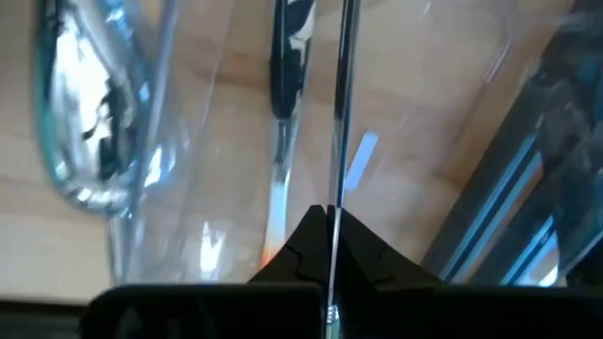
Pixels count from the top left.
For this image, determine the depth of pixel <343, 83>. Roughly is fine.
roughly 164 millimetres
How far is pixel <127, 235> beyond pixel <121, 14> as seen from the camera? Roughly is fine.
roughly 54 millimetres
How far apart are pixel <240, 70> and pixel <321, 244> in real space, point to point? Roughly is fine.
roughly 109 millimetres
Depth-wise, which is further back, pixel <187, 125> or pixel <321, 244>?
pixel <187, 125>
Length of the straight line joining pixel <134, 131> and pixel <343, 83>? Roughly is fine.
roughly 108 millimetres
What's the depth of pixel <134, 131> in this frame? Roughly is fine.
roughly 149 millimetres
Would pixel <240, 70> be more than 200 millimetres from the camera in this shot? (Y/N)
N
